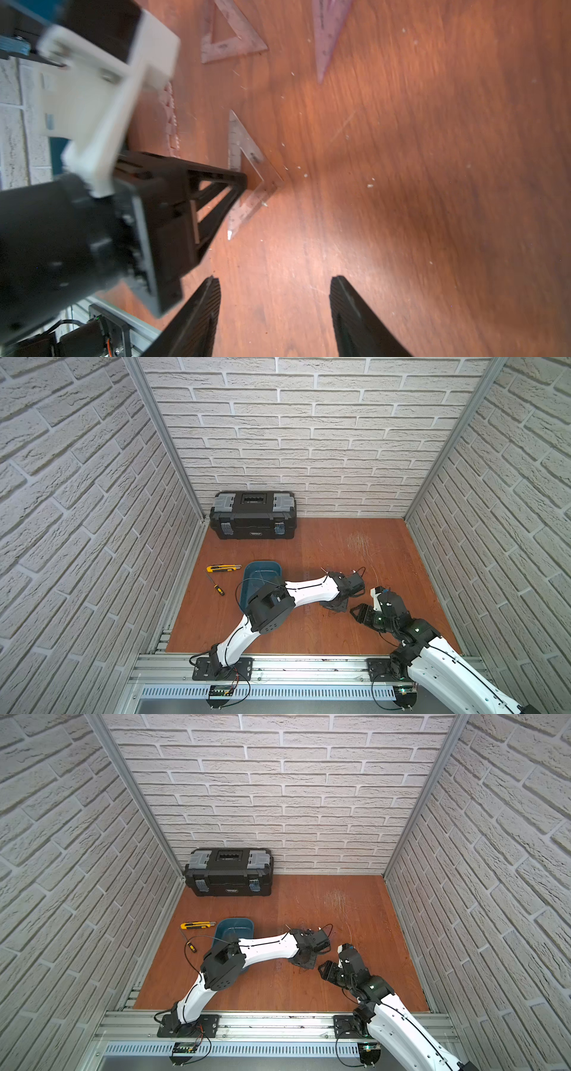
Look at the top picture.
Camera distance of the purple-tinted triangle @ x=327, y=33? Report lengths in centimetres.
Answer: Estimated at 13.3 cm.
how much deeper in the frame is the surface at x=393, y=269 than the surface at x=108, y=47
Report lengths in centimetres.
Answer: Close to 2.4 cm.
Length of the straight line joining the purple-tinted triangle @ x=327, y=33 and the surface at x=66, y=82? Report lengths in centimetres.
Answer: ~14.5 cm
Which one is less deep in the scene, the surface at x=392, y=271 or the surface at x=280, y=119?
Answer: The surface at x=392, y=271 is nearer.
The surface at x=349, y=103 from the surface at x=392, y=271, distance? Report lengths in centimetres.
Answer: Just about 9.9 cm.
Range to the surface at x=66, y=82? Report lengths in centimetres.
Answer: Roughly 9.2 cm from the viewpoint.
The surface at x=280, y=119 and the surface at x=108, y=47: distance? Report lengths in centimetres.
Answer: I get 10.4 cm.
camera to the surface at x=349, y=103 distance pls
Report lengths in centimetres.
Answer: Depth: 12.8 cm.
